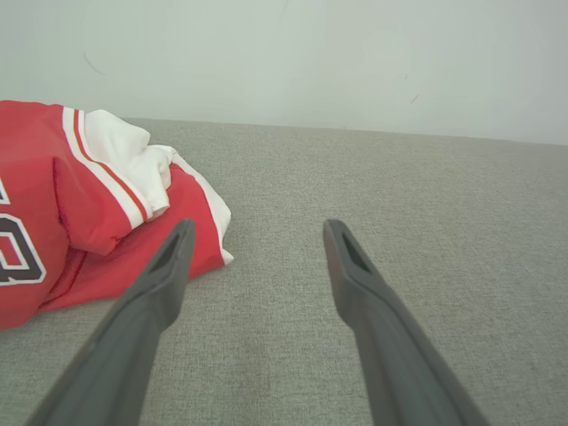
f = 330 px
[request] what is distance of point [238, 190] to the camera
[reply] 0.290 metres
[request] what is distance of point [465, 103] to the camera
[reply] 0.623 metres
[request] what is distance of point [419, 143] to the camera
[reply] 0.426 metres
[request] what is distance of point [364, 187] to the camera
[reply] 0.318 metres
